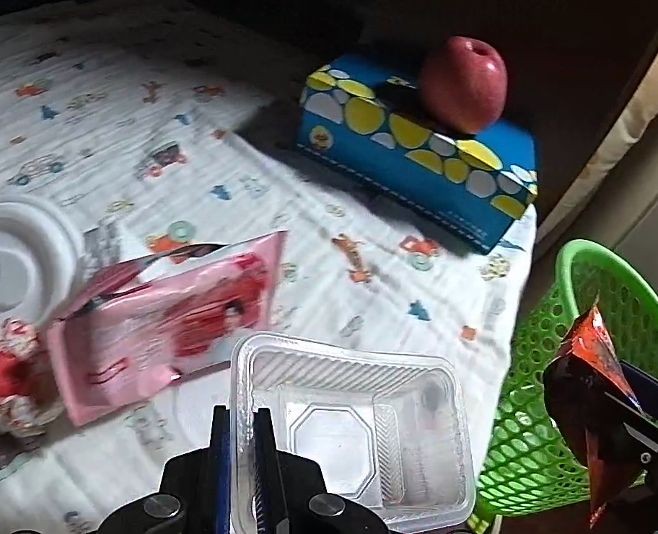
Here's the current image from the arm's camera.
**Question:** Say the depth of the point at x=98, y=360. In millimeters, please. Leave out the unit.
**Answer:** 165

**Question:** camera to the point at x=233, y=305 distance pls
In millimeters, please. Leave out the unit.
**Answer:** 223

**Question:** Is the point at x=0, y=268 nearer the camera than the point at x=219, y=515 is?
**Answer:** nope

**Question:** Quick sanity check: the point at x=237, y=122 more than 250 mm out from the camera?
**Answer:** yep

